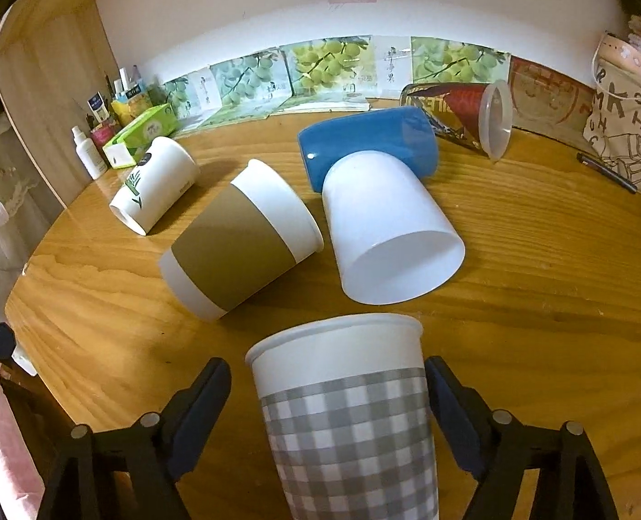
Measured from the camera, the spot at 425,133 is 18.6cm away.
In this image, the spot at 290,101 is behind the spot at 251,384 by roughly 28.0cm.
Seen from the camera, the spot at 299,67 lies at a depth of 40.0cm.
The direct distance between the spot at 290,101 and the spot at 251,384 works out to 44.0cm.
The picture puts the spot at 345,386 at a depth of 7.3cm.
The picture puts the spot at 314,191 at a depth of 22.4cm.
